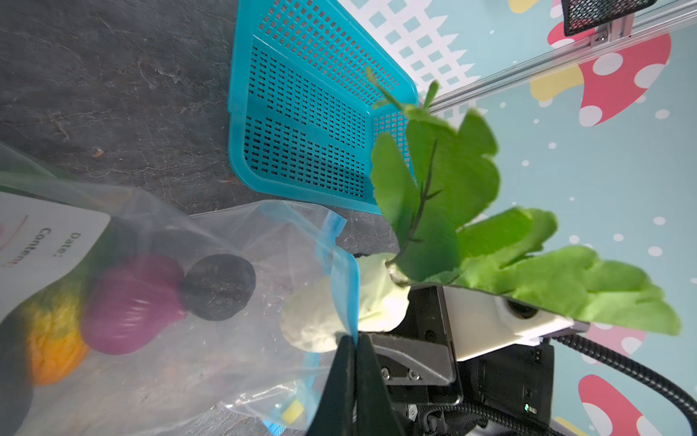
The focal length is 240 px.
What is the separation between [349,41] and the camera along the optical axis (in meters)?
0.387

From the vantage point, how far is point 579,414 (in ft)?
1.764

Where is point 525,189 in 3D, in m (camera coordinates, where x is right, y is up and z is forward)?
(0.451, 0.052, 0.637)

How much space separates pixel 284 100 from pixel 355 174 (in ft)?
0.612

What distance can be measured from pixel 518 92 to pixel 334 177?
58.8 centimetres

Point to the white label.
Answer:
(45,241)

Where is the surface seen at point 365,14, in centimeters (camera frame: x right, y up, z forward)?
(2.6, 38.9, 51.8)

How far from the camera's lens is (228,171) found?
31.6cm

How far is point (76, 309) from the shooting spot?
194mm

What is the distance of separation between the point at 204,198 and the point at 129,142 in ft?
0.275

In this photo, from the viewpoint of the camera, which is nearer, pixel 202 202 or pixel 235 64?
pixel 235 64

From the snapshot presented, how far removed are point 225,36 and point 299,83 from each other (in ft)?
0.384

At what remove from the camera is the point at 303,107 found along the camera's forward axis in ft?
1.357

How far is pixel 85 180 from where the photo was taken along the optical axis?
0.730 feet

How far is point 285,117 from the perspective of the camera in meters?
0.383

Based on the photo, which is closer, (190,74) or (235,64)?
(235,64)

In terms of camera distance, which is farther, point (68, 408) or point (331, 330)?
point (68, 408)

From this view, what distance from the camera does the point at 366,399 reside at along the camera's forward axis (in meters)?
0.065
